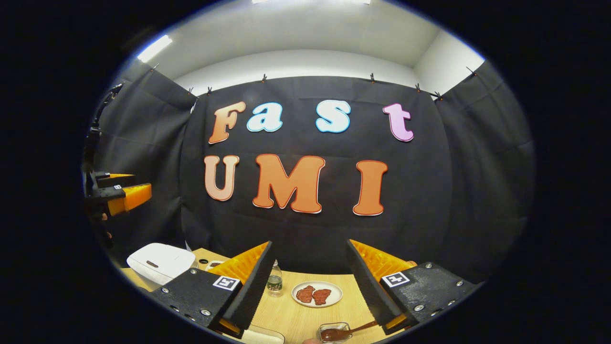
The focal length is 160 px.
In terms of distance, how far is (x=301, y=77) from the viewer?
89.9 cm

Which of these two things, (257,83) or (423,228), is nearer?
(423,228)

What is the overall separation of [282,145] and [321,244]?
64.2 cm

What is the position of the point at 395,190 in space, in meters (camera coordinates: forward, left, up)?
(0.741, -0.486, -0.094)

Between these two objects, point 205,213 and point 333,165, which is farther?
point 205,213

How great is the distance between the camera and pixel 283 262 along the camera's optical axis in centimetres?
75.3

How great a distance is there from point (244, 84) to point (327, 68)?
712 millimetres

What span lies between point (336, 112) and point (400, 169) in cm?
52.1

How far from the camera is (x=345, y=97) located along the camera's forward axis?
2.748 feet

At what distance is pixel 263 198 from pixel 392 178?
0.71m

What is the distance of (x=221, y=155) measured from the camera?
0.87 metres

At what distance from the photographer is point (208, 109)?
96.0cm

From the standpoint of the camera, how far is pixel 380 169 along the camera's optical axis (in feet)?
2.52

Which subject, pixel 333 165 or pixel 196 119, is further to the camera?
pixel 196 119

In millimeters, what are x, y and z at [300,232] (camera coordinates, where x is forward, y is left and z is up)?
(765, 35, -342)

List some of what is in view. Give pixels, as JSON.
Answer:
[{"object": "light spoon", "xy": [344, 332]}]

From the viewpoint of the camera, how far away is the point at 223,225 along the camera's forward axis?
33.51 inches

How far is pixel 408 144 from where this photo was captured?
766mm
